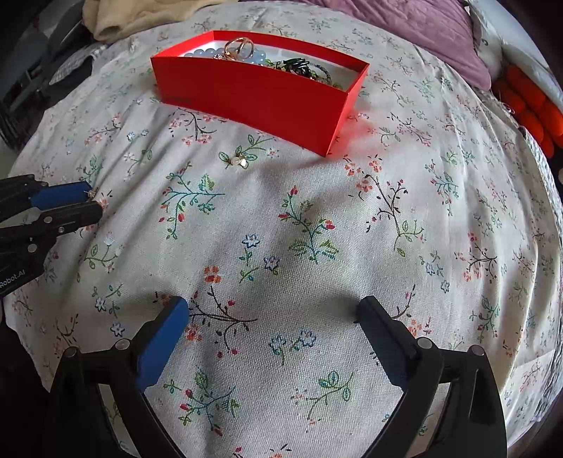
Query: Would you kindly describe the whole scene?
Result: An open red box holding beads and other jewelry-like items sits on a white cloth printed with small flowers and leaves. A tiny shiny item lies on the cloth near the box, and black gripper fingers with blue pads reach in from the bottom, with another gripper at the left. Beige, purple and orange-red fabrics are partly visible around the edges.
Query: Need the farther of the spot at 314,358 and the red box at pixel 253,94 from the camera.
Result: red box at pixel 253,94
Query: closer to camera: the spot at 358,231 or the spot at 399,105?
Result: spot at 358,231
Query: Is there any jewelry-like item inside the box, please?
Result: Yes, there is.
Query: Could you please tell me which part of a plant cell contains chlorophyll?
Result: The chloroplast.
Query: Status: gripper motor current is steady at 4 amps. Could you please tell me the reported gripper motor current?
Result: The reported gripper motor current is 4 amps.
Query: Depth to the spot at 254,142, please. Measure in centimetres. Just the number.
Result: 15.2
Query: how far away is the spot at 399,105 from the spot at 254,142
Measure in centimetres. Just the number.
Result: 19.5
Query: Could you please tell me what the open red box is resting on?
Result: The open red box is resting on a white cloth with a floral pattern.
